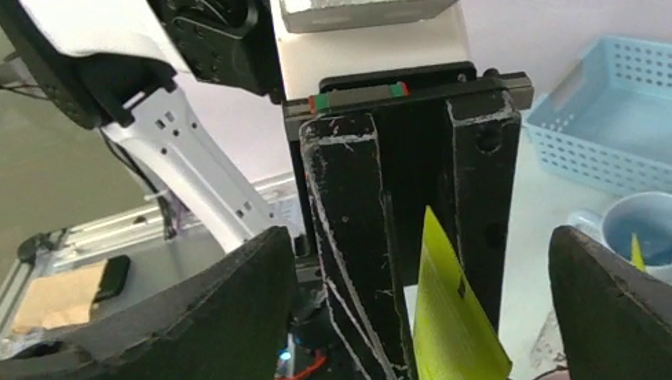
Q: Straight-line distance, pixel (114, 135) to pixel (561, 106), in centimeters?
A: 53.5 centimeters.
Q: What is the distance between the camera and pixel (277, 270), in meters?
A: 0.131 meters.
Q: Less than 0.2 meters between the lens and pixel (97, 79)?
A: Nope.
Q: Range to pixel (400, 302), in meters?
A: 0.185 meters.
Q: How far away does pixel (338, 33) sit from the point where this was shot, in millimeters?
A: 177 millimeters.
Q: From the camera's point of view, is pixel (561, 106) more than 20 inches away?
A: Yep.
